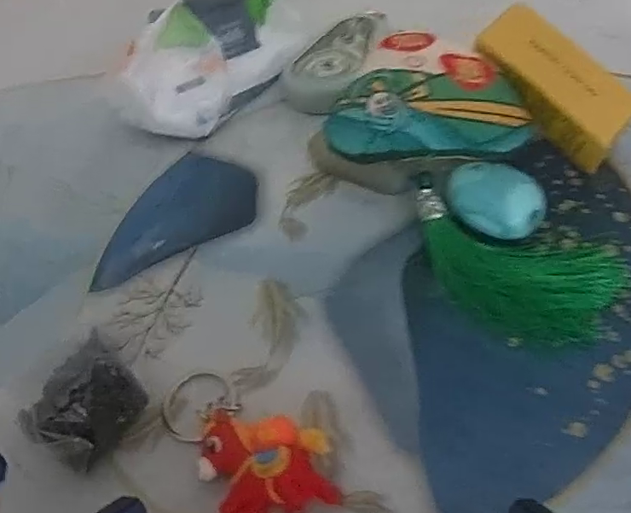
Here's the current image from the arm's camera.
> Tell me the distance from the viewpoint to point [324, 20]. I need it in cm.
38.4
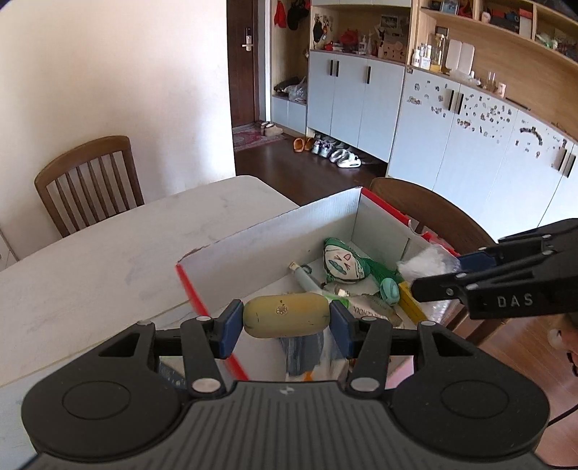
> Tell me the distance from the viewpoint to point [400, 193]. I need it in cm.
59.1
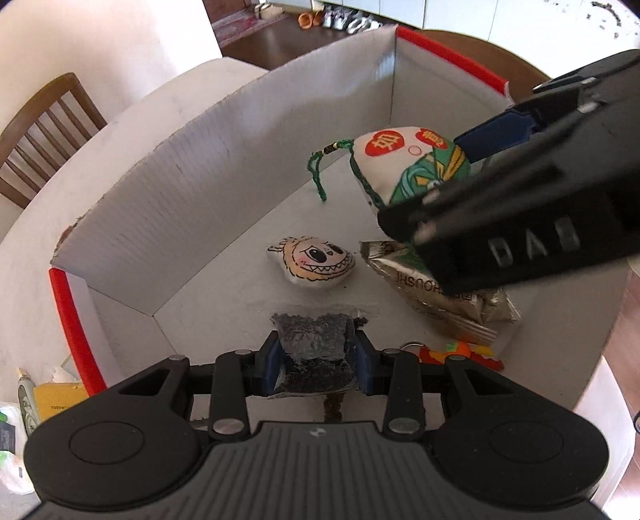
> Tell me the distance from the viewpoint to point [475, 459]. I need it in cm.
4.3
